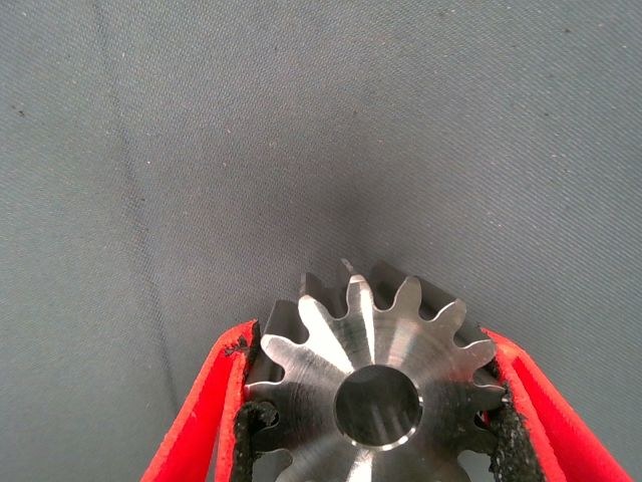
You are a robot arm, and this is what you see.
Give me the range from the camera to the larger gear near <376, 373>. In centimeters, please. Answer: About 7.3 cm from the camera.
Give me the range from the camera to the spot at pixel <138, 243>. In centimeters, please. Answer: About 12.1 cm from the camera.
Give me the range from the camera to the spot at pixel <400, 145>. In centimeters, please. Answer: About 12.1 cm from the camera.
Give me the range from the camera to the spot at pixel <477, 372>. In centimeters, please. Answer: About 7.7 cm from the camera.
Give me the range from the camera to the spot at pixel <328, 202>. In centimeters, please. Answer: About 12.3 cm from the camera.
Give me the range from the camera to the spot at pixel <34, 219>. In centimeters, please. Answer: About 11.8 cm from the camera.
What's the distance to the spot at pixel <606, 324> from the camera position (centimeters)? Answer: Estimated at 13.9 cm.
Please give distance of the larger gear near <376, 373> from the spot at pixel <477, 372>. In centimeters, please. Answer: Somewhere around 2.1 cm.
